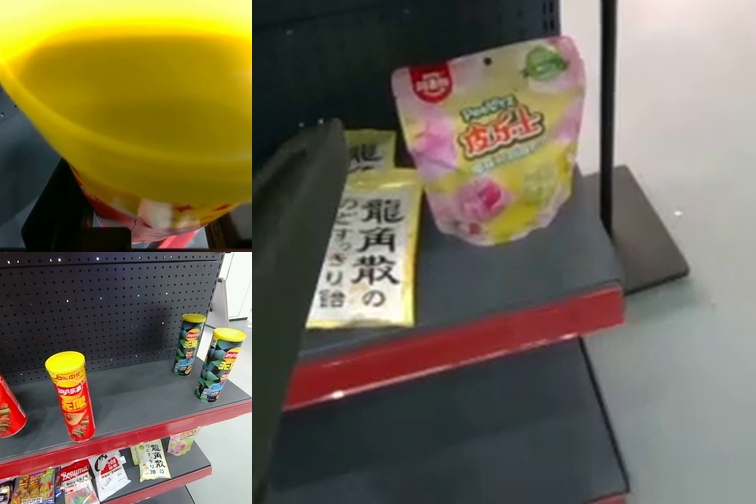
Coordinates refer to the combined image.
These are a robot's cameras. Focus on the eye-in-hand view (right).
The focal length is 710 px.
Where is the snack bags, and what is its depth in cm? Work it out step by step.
Position in the image: (493, 136)
Opposite edges: (414, 164), (580, 128)
Span in pixels = √((580 - 414)² + (164 - 128)²) = 170 px
Real span ≈ 16.2 cm
Depth = focal length × real span / span in pixels = 710 × 16.2 / 170 = 67.7 cm
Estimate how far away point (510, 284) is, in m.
0.697
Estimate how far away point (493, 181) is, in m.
0.676
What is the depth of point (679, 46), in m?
1.851
